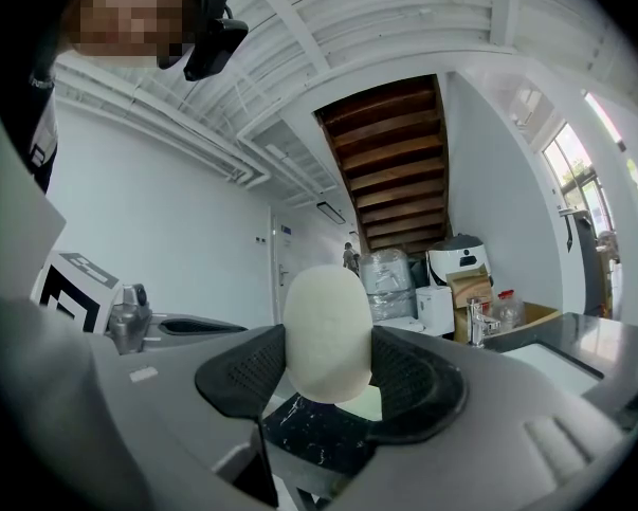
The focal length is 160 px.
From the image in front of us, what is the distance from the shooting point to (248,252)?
2.121 metres

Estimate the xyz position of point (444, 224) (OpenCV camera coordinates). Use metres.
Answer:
(1.867, -0.446, 1.956)

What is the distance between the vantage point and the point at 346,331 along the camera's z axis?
0.092 meters

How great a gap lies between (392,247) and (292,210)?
79.22 inches

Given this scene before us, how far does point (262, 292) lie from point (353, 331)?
2.355m

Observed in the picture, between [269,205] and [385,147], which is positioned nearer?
[385,147]

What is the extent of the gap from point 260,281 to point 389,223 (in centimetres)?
212.6

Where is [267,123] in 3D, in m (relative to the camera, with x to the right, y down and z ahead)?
(-0.552, -1.350, 1.316)

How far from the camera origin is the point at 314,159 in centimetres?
220.6

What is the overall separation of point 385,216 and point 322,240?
1993 millimetres

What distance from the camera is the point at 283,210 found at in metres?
2.872

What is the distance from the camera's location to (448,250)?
120.1 centimetres

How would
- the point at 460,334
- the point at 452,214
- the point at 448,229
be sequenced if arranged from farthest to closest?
1. the point at 448,229
2. the point at 452,214
3. the point at 460,334

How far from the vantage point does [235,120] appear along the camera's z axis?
135.7 cm

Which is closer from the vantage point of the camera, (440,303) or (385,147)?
(440,303)

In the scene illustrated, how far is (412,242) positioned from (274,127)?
2622mm

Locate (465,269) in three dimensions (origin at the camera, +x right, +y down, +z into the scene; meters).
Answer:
(1.260, 0.132, 1.077)

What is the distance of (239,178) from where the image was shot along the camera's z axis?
1.957 m

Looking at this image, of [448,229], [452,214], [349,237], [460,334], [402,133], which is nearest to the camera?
[460,334]

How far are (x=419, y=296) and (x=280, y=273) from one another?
79.80 inches

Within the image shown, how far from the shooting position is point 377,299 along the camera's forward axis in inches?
59.94

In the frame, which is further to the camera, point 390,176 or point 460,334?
point 390,176

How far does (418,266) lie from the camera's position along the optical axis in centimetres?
200.0
